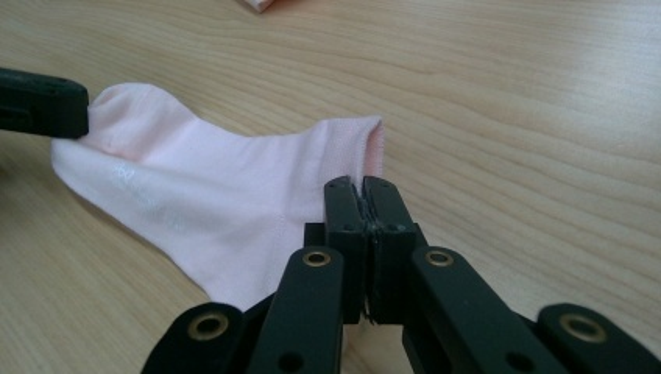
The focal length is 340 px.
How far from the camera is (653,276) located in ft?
0.358

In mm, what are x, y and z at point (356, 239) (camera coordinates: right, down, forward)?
(6, 12, 77)

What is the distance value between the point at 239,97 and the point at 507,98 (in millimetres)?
142

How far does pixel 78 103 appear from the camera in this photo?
6.28 inches

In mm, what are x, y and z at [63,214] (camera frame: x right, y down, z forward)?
(-136, 14, 172)

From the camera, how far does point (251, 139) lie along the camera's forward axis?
170mm

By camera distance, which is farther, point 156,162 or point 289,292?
point 156,162

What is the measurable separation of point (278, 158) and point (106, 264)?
9.0 centimetres

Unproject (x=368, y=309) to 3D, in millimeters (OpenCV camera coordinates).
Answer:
(9, 29, 81)

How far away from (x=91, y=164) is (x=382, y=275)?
0.485 feet

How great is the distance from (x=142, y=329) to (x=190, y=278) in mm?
29

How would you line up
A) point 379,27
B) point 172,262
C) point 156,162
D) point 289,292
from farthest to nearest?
point 379,27 → point 156,162 → point 172,262 → point 289,292

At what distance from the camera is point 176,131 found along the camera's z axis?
0.600ft

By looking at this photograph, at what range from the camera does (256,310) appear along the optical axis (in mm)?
62

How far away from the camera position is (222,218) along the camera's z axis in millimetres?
130

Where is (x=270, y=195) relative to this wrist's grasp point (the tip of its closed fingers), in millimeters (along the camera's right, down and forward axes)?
(-33, -3, 26)

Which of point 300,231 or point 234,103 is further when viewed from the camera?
point 234,103

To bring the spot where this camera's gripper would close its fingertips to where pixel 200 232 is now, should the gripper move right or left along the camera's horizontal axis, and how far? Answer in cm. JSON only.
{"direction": "left", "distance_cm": 6.1}

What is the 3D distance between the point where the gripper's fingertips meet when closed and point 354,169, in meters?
0.013

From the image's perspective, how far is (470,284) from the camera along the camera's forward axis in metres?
0.064

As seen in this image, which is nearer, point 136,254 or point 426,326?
point 426,326

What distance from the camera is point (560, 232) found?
0.122 meters

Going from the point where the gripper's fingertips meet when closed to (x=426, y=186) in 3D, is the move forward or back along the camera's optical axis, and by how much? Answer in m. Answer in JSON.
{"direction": "forward", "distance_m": 0.030}

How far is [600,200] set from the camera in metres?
0.125

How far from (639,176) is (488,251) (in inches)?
2.60

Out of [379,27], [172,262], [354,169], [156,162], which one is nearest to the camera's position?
[354,169]

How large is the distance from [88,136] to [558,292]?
21.5 centimetres
